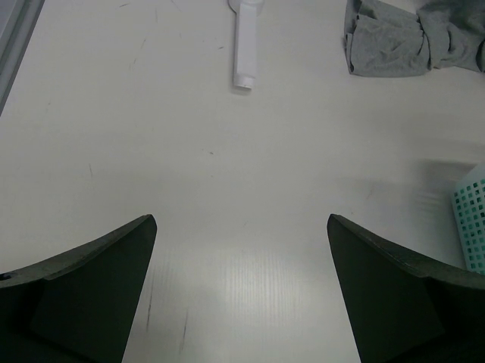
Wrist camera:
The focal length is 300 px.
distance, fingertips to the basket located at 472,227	40.8 cm.
